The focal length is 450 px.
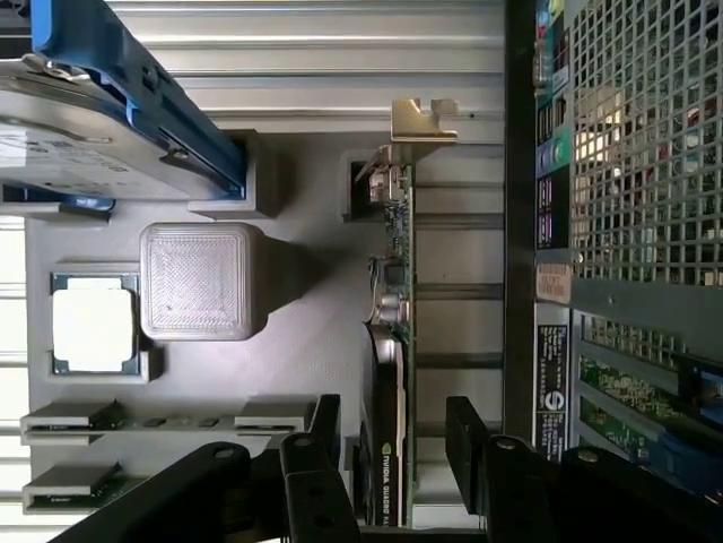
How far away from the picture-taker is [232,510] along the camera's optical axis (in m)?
0.093

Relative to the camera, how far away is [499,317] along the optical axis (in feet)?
0.820

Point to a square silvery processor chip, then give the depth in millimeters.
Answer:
(94,325), 234 millimeters

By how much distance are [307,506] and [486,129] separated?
223 millimetres

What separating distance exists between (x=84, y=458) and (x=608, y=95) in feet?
1.019

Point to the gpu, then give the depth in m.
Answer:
(395,284), 0.173 m

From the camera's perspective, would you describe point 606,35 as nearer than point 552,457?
Yes

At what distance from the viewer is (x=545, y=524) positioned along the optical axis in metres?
0.073

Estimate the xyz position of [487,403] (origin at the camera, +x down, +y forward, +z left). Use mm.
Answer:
(72, 251, -72)

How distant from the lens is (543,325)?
234 millimetres

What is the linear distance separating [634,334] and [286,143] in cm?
19.1

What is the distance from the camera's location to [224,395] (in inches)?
9.79

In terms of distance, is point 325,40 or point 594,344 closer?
point 594,344

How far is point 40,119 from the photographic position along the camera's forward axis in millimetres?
119

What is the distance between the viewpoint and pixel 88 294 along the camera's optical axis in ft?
0.768

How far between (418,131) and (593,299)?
10.2cm

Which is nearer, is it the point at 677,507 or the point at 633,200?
the point at 677,507

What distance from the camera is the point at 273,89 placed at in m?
0.249

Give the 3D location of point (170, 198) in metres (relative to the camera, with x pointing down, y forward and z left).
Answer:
(-0.042, 0.236, 0.102)
